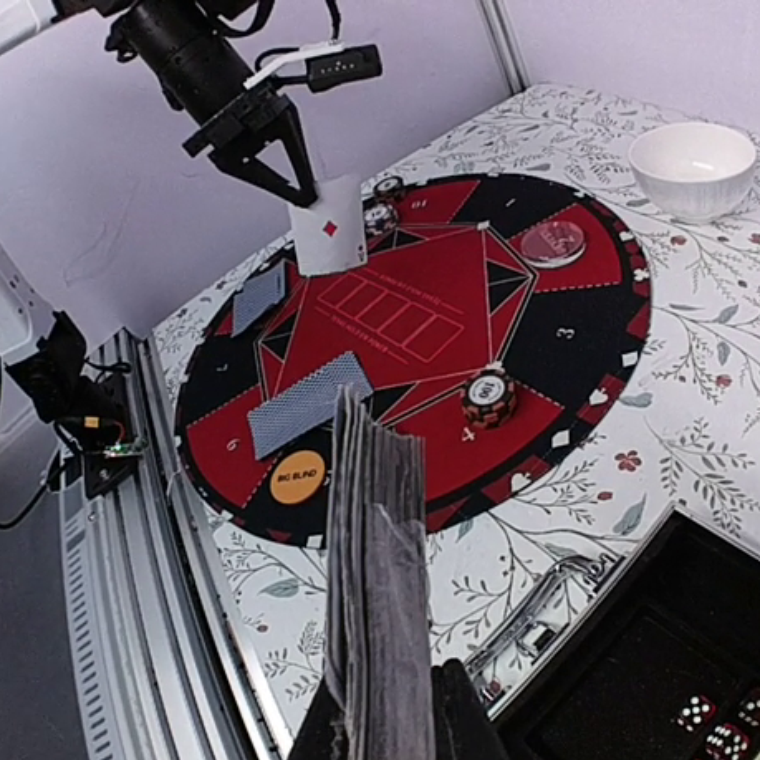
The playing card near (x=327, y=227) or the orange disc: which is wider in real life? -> The playing card
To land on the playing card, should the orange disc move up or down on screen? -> Up
